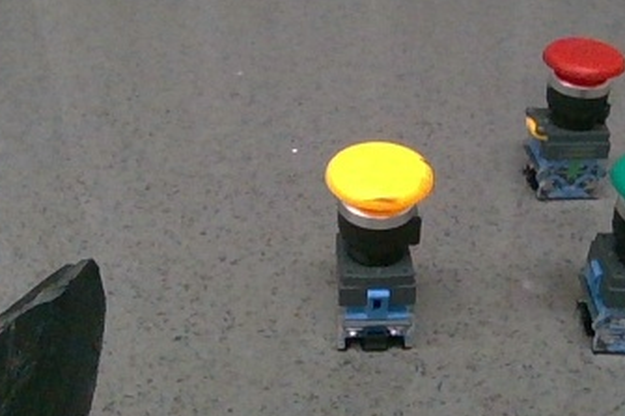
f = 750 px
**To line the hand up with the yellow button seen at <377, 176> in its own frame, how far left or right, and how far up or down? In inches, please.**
right: 0.3 inches, down: 3.2 inches

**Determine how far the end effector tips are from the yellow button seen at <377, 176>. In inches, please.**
approx. 6.4 inches

